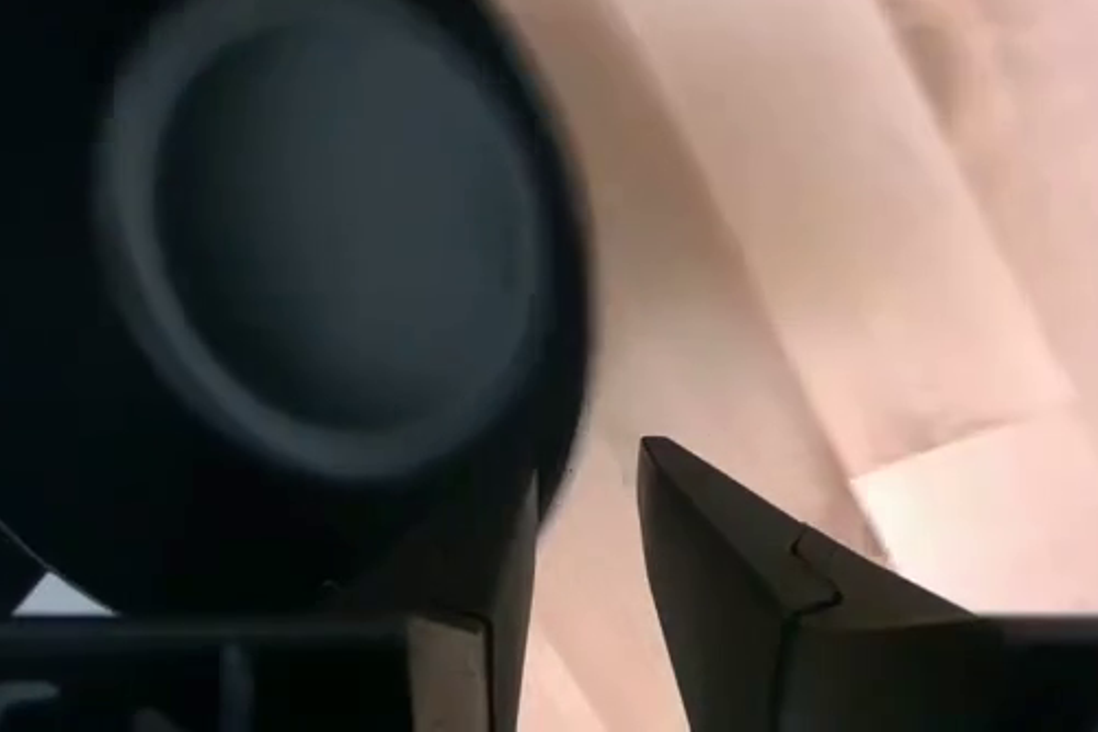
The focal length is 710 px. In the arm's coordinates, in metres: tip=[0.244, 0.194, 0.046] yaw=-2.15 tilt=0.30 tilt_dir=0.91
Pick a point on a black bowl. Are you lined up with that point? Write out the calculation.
Black bowl: at (211, 229)
Where the gripper would land: (652, 341)
Error right in the picture ≈ -0.116 m
Error up in the picture ≈ 0.020 m
Picture right, in the arm's axes = (cos(yaw), sin(yaw)) = (cos(-2.15), sin(-2.15)) = (-0.547, -0.837)
Picture up, in the arm's axes = (-sin(yaw), cos(yaw)) = (0.837, -0.547)
Move = error right × picture right + error up × picture up = -0.116 × (-0.547, -0.837) + 0.020 × (0.837, -0.547) = (0.080, 0.086) m
New position = tip + move = (0.244, 0.194) + (0.080, 0.086) = (0.324, 0.280) m
Distance to move = √(0.080² + 0.086²) = 0.117 m
Lined up (within 0.02 m)? 0.117 ≥ 0.02, so no
